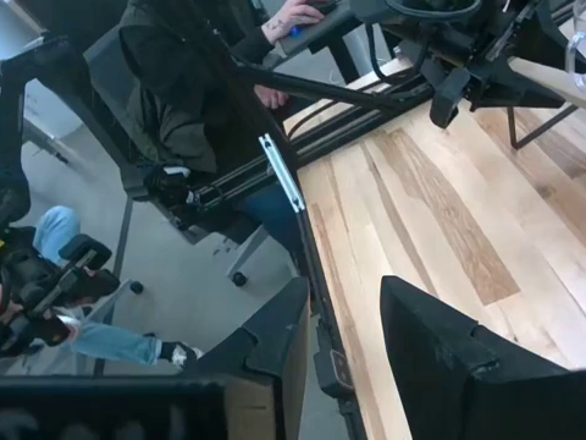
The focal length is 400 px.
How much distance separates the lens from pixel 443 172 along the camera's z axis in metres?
0.62

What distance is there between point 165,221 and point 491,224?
2.28 metres

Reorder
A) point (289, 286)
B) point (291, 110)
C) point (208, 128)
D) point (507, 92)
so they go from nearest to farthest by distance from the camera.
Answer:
point (289, 286) < point (507, 92) < point (291, 110) < point (208, 128)

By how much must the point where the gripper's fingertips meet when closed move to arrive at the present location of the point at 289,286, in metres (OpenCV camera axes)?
(-0.015, -0.003, -0.012)

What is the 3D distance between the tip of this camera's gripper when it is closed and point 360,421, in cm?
42.5

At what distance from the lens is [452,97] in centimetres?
35.1

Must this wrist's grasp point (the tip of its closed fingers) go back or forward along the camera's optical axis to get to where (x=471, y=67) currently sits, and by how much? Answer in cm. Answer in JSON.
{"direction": "forward", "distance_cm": 25.8}

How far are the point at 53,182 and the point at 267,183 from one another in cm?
388.6

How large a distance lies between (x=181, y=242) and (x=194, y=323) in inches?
22.98

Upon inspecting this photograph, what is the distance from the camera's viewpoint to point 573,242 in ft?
1.51

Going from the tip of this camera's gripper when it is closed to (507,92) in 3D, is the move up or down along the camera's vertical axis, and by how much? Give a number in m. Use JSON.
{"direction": "up", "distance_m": 0.141}

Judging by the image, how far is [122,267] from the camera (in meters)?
2.46

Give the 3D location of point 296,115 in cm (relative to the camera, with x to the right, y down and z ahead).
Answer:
(0.8, -23.4, 88.9)

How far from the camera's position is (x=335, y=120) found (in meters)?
0.80

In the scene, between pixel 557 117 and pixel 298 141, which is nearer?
pixel 557 117

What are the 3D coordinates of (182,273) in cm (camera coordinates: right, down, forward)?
(-59.0, 28.4, 214.7)

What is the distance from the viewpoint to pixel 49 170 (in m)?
4.19

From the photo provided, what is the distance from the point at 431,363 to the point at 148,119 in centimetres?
141.9

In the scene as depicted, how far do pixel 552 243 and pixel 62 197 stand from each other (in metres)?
3.92

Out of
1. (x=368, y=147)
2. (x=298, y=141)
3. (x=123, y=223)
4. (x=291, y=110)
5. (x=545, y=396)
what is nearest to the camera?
(x=545, y=396)

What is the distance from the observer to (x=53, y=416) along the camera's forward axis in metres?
0.04

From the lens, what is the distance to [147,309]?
6.943ft

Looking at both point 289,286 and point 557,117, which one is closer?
point 289,286

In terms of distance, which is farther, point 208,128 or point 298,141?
point 208,128

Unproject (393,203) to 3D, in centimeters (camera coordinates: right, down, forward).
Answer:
(16.2, -2.6, 63.0)

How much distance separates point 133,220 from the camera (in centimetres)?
275.2

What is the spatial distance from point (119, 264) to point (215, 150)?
1600mm
